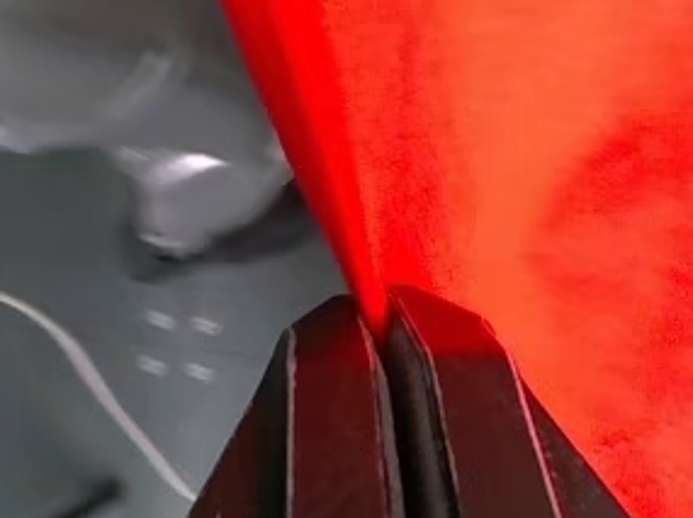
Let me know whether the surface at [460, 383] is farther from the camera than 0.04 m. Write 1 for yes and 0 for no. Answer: 1
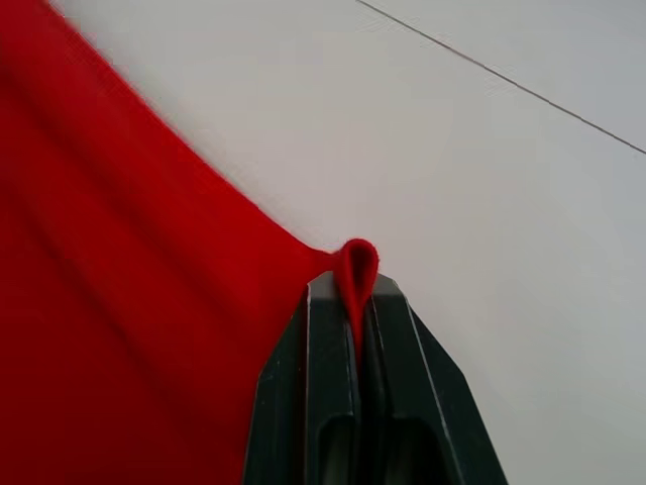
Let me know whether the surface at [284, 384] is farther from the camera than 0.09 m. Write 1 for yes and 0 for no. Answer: 0
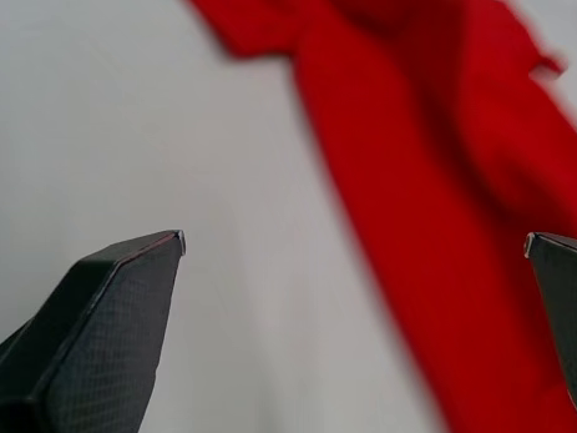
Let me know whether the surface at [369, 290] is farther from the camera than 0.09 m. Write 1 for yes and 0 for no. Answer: 1
